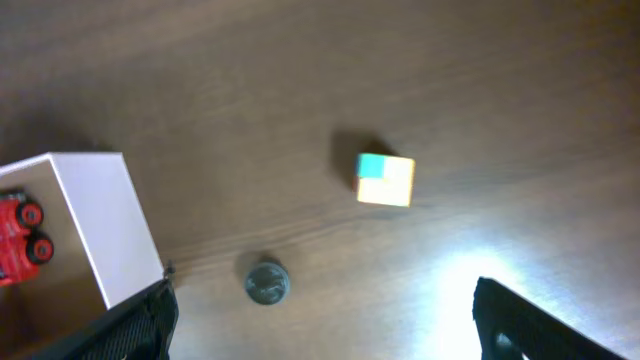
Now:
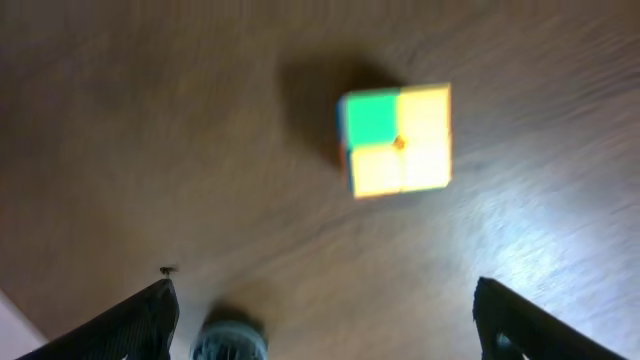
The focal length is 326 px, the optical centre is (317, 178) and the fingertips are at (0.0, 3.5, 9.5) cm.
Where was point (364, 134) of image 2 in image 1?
[368, 172]
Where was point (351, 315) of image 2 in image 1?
[341, 279]
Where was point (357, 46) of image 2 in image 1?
[374, 130]
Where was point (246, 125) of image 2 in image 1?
[308, 157]
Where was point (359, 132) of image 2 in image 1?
[366, 171]
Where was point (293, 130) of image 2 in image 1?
[332, 165]
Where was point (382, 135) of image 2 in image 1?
[377, 175]
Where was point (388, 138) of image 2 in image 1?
[380, 177]
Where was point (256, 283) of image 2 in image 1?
[289, 246]
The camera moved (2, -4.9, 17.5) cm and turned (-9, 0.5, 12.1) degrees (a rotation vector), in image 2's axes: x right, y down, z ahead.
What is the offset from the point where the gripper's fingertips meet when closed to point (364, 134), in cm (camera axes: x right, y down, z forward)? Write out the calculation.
Same point in image 1: (368, 172)
Lens distortion: small, but there's too little parallax to triangulate reliably
Estimated depth ≈ 15.8 cm
Right of the camera = (x − centre x) × depth / focal length = (364 − 317) × 15.8 / 326 = 2.3 cm
Down from the camera = (y − centre y) × depth / focal length = (134 − 178) × 15.8 / 326 = -2.1 cm
From the fingertips = (right, down, depth) − fingertips = (2.3, -2.1, 15.8) − (0.0, 3.5, 9.5) = (2.3, -5.6, 6.3) cm
Between the fingers? no
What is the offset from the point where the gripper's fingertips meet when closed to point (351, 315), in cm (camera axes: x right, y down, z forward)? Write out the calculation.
Same point in image 1: (341, 279)
Lens distortion: small
Without the rotation = (341, 279) rotated by (9, -0.5, -12.1) degrees = (352, 219)
Disparity in y = 219 − 315 = -96 px
Pixels from centre = 219 − 178 = 41 px
Depth = (focal length × move down − pixels from centre × move ahead) / disparity = (326 × (-4.9) − 41 × 17.5) / (-96) = (-1597.4 − 717.5) / (-96) = -2314.9 / (-96) = 24.1 cm
Right of the camera = (x − centre x) × depth / focal length = (351 − 317) × 24.1 / 326 = 2.5 cm
Down from the camera = (y − centre y) × depth / focal length = (315 − 178) × 24.1 / 326 = 10.1 cm
From the fingertips = (right, down, depth) − fingertips = (2.5, 10.1, 24.1) − (0.0, 3.5, 9.5) = (2.5, 6.6, 14.6) cm
Between the fingers? no
